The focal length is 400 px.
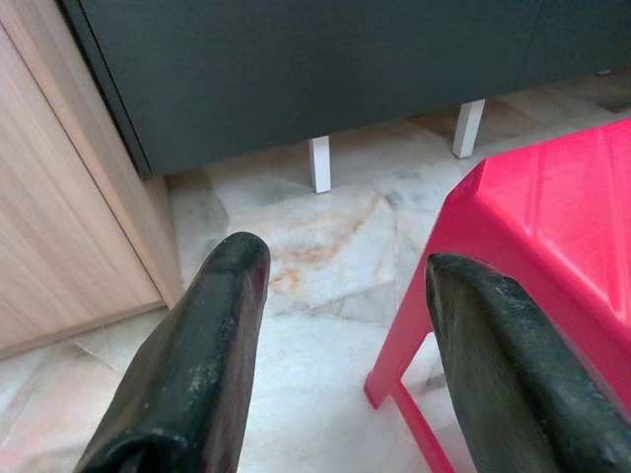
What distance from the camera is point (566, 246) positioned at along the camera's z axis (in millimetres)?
244

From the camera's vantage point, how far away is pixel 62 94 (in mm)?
416

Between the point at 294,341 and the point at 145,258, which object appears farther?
the point at 294,341

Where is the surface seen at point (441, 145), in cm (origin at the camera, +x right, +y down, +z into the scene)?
(33.6, -25.0, 109.0)

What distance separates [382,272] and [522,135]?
0.642m

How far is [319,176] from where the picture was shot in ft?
3.091

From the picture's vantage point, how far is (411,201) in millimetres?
943

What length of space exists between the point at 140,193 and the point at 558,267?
2.005 feet

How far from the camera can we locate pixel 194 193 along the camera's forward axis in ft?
3.263

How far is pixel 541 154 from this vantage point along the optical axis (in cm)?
31.3

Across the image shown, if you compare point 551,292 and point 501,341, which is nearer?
point 501,341

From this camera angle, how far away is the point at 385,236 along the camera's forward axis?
2.857 feet

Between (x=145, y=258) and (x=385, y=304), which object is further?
(x=385, y=304)

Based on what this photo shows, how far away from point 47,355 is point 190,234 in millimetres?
347

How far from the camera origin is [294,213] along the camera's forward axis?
3.061 ft

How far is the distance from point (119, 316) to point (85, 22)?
442 millimetres

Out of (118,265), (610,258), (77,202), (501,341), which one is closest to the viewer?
(501,341)

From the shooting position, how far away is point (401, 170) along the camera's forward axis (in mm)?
1020

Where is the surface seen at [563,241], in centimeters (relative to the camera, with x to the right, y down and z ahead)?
(15.2, 0.3, 24.6)

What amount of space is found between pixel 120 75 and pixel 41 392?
1.727 feet

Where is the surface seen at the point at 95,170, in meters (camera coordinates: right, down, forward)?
(-0.266, -0.079, 0.477)

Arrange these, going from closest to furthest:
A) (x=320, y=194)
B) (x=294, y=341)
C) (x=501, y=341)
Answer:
(x=501, y=341) → (x=294, y=341) → (x=320, y=194)

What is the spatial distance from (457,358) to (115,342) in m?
0.760
